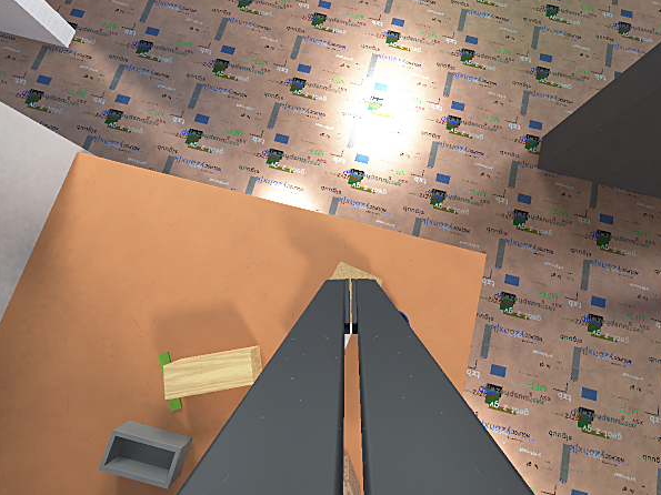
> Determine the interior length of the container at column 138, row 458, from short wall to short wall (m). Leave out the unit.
0.088
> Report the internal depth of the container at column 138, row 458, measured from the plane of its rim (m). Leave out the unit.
0.025
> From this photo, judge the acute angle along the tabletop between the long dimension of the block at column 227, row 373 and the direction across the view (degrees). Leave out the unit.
8
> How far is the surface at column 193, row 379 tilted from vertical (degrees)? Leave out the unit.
90
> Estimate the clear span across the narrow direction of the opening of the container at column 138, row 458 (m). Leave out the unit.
0.039
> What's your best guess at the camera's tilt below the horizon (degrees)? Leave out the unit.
80
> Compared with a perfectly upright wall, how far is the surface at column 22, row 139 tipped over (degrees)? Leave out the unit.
0
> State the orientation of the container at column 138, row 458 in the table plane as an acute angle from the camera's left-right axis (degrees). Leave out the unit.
15
